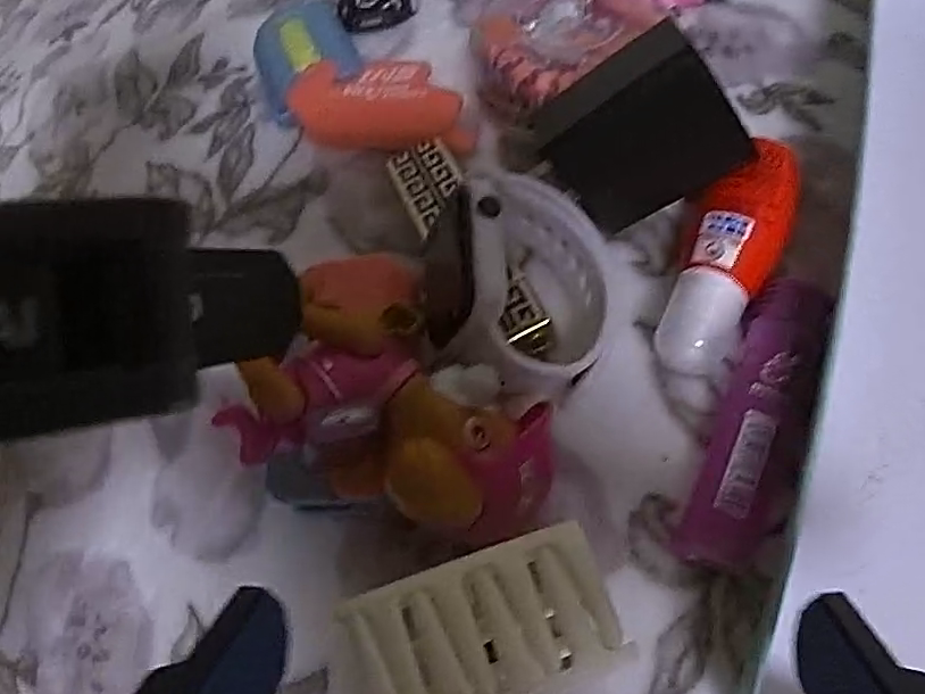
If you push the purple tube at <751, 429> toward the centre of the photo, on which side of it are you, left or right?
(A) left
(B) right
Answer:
(B) right
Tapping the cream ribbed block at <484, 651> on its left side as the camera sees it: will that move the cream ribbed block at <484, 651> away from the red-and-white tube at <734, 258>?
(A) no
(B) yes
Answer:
(A) no
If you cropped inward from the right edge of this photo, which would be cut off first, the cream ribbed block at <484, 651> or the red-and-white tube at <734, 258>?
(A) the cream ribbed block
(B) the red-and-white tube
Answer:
(B) the red-and-white tube
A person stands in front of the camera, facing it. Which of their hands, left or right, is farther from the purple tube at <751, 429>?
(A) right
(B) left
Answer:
(A) right
